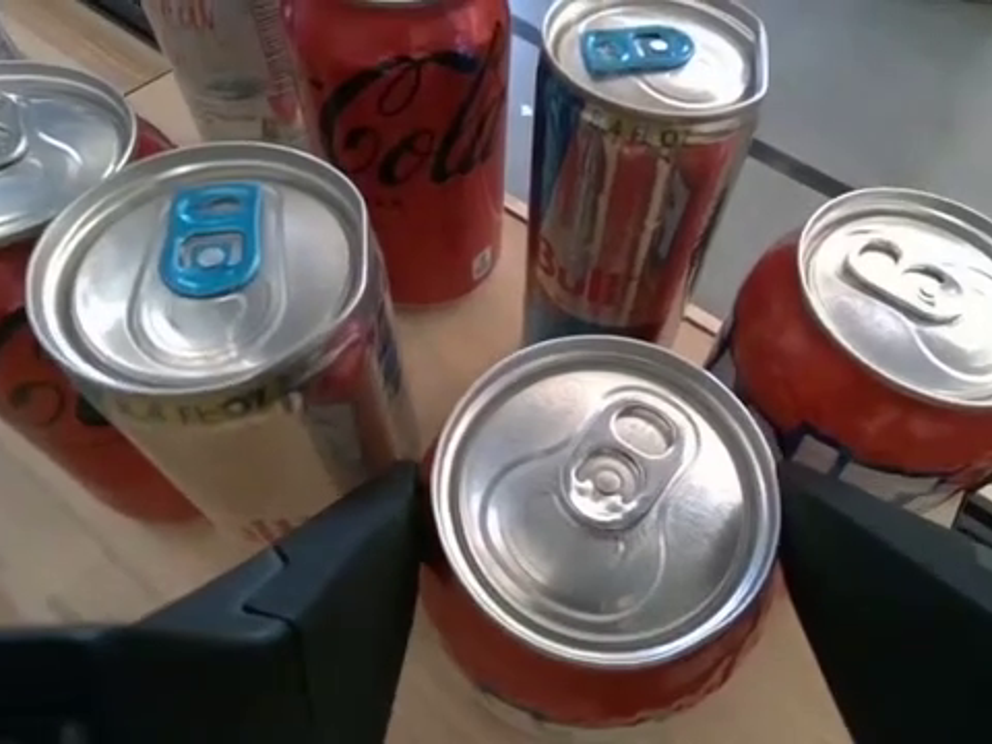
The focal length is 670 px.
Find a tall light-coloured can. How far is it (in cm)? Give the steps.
Location: (209, 308)
Endpoints: (103, 411), (375, 249)
Size in the image = sqrt((375 - 103)**2 + (411 - 249)**2) = 317 px
True size ~ 4.6 cm
Depth = focal length * true size / size in the image = 670 * 4.6 / 317 = 9.7 cm
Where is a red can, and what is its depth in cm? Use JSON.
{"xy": [897, 342], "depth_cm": 12.2}
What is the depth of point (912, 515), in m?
0.083
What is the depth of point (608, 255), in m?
0.166
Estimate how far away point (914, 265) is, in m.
0.133
